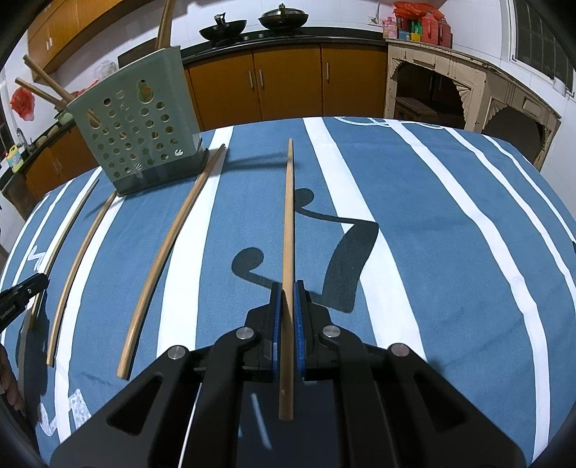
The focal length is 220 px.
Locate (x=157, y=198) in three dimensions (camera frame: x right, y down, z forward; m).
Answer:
(-0.142, -0.039, 0.211)

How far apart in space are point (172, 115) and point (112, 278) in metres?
0.161

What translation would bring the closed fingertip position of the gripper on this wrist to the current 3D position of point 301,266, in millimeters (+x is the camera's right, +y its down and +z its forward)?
(8, -15, 16)

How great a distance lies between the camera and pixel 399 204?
0.176 meters

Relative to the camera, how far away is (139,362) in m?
0.102

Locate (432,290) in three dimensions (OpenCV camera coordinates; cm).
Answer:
(9.7, 3.8, 12.2)

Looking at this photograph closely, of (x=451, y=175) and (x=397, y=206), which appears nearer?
(x=397, y=206)

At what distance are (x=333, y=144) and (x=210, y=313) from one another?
0.223m

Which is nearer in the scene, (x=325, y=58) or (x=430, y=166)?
(x=430, y=166)

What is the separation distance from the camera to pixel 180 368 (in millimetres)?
54

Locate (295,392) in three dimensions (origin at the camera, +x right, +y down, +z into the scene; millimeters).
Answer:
(4, 82, 94)

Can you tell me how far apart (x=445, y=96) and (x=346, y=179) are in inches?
60.41

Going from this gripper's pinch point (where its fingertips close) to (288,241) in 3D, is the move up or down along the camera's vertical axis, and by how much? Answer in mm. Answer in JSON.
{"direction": "up", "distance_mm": 31}

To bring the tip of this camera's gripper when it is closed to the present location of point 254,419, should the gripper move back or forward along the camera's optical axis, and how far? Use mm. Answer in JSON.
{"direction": "back", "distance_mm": 45}

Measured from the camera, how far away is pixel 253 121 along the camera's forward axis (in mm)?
1262

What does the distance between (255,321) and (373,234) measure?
0.361ft

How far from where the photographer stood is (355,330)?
0.114 metres

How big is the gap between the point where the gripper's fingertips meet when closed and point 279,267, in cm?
2.2

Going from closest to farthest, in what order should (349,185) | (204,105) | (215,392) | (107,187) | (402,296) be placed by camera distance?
(215,392), (402,296), (349,185), (107,187), (204,105)

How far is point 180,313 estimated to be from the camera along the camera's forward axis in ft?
0.415

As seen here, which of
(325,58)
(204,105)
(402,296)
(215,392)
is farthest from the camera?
(204,105)

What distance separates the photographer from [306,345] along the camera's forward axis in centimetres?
7.0

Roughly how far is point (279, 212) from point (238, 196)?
0.046m

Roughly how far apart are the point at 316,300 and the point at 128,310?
0.137m

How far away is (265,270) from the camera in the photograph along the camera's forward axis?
14.5 cm

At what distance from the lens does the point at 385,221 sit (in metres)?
0.164

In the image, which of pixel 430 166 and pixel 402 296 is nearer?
pixel 402 296
